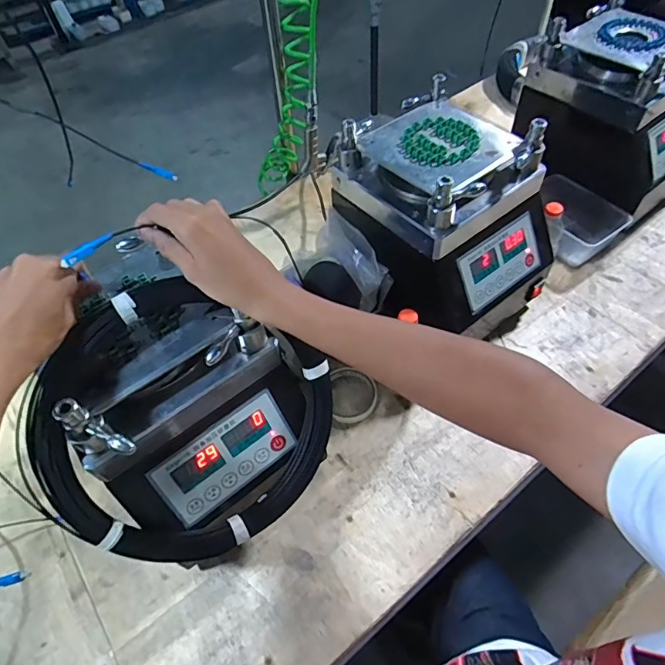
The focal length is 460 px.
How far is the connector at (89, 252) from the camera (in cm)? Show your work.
Endpoints: (60, 266), (113, 235)
True size ≈ 5.3 cm
Size in pixels = √((113 − 60)² + (266 − 235)²) = 61 px
Distance from the camera = focal length × true size ÷ size in pixels = 460 × 5.3 ÷ 61 = 40.0 cm
